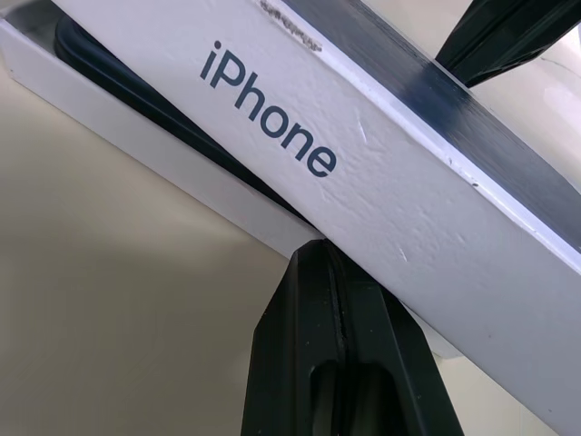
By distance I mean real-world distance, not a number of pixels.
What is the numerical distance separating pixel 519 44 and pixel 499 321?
0.11m

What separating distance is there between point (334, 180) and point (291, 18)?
2.7 centimetres

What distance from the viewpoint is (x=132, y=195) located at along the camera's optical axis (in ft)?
0.35

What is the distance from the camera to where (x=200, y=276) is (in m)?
0.11

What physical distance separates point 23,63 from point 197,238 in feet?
0.23

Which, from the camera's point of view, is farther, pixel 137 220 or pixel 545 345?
pixel 137 220

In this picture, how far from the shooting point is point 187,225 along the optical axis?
112mm

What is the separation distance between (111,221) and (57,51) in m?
0.05

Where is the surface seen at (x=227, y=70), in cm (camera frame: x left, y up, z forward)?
(1.1, 2.6, 6.3)

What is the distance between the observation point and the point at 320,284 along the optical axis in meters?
0.07

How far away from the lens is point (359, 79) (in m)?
0.06

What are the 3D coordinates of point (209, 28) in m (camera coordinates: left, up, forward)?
(0.014, 0.033, 0.060)

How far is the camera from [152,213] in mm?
109

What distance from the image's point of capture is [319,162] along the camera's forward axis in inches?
2.50

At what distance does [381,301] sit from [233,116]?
44mm

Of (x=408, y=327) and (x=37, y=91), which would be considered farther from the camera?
(x=37, y=91)

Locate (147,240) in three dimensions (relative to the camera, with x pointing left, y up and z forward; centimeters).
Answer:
(4.2, -0.6, 10.5)

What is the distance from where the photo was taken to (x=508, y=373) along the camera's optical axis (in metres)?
0.07

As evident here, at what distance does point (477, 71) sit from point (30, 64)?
14.6cm

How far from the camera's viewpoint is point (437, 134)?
0.189 feet

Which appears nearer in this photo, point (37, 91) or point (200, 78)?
point (200, 78)
